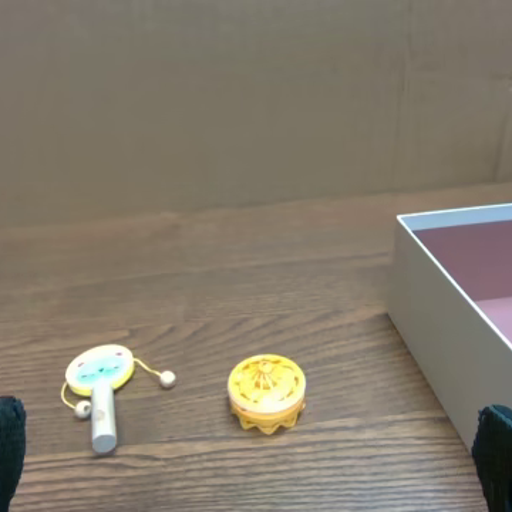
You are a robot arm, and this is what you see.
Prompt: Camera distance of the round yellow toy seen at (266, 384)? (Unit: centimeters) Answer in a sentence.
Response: From the viewpoint of this photo, the round yellow toy seen at (266, 384) is 30.5 cm away.

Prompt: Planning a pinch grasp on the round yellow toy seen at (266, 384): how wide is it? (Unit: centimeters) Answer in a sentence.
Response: To fit around the round yellow toy seen at (266, 384), the fingers should spread 4.8 cm.

